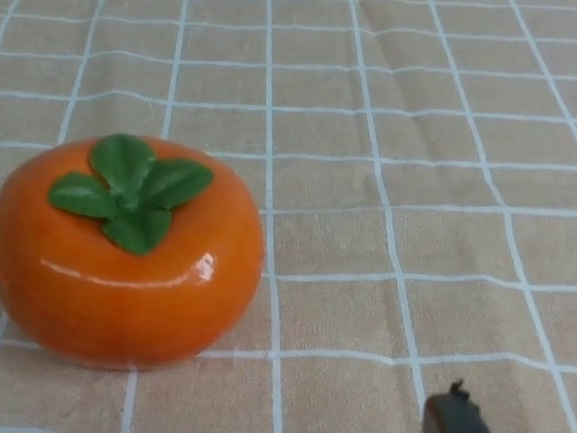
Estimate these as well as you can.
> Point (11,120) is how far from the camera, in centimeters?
It's about 39.4 cm away.
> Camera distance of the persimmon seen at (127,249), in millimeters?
The persimmon seen at (127,249) sits about 247 mm away.
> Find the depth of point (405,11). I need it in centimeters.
That's 50.6 cm.
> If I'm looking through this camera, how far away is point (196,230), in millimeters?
257 mm, roughly.
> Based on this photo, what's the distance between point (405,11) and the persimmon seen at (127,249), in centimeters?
Close to 31.1 cm.
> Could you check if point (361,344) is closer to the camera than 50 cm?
Yes
